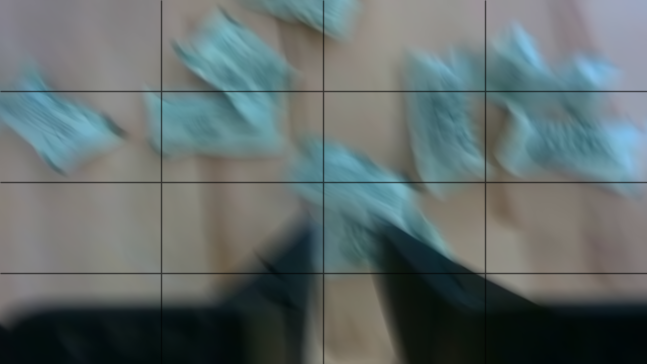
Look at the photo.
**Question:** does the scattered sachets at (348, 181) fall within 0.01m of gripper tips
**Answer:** No

